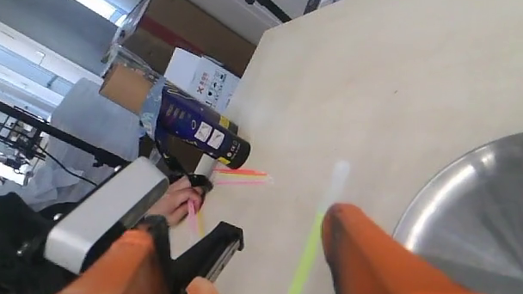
### Tell me which way, left or right, the TCP should go for the stick at (303, 277). Answer in JSON.
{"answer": "right"}

### How far ahead of your fingertips is the stick at (303, 277), counting only the way the gripper faces, in centimetres? A rough figure will do. Answer in JSON.
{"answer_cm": 30}

### in gripper-cam coordinates, is the stick at (303, 277) an up move or a down move? Answer in JSON.
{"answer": "down"}

